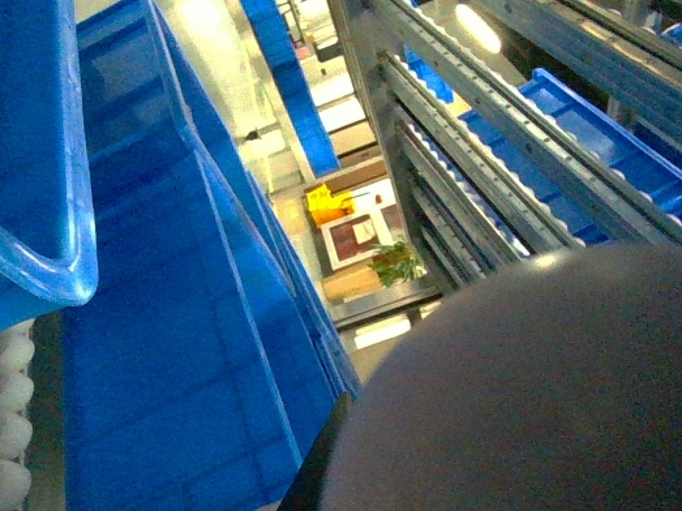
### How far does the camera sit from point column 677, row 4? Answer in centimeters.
88.8

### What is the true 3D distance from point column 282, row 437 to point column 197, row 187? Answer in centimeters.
28.4

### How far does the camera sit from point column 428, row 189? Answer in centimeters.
101.9

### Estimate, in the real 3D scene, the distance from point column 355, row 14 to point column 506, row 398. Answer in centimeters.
94.5

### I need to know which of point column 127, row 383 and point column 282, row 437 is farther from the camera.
point column 127, row 383

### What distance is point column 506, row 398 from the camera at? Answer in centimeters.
6.4

